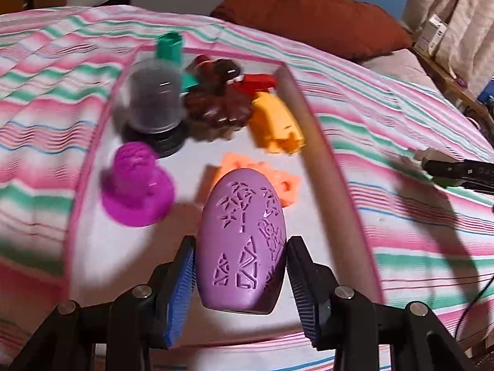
Hey, quick question: would the yellow block seen at (275, 123) be narrow enough for the gripper if the fingers open to 3 cm? Reply YES or NO. NO.
camera frame: the location of the pink-rimmed tray seen at (303, 114) relative to the yellow block seen at (275, 123), as left/right, up/down, forward/back distances? 3.3 cm right / 1.6 cm up / 3.0 cm forward.
With respect to the camera, is the yellow block seen at (275, 123) moved farther or closer when it's brought to the rust-red pillow seen at (311, 9)? Farther.
